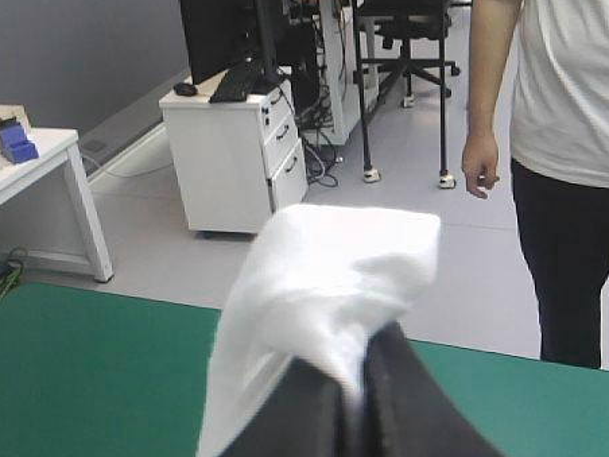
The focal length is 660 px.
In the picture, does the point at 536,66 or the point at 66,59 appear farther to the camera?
the point at 66,59

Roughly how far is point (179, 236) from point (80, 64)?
1.169 meters

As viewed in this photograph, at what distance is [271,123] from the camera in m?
2.476

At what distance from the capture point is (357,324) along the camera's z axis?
0.107 meters

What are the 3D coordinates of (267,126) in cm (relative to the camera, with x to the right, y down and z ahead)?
(-13.6, -37.7, 243.7)

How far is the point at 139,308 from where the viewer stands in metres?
1.072

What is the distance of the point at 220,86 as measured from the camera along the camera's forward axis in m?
2.438

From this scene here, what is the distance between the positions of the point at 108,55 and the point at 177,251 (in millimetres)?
1390

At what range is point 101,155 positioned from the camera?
341.1cm

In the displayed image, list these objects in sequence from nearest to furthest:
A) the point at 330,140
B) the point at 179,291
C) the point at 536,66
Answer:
the point at 536,66, the point at 179,291, the point at 330,140

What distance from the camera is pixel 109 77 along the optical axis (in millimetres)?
3550

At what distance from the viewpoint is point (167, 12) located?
393.9 cm

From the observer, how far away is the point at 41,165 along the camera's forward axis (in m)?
2.183

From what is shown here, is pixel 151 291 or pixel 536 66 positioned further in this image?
pixel 151 291

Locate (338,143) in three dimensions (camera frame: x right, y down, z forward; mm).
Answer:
(168, -415, 3225)

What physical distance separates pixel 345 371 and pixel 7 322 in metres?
1.093

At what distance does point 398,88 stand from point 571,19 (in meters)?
2.988
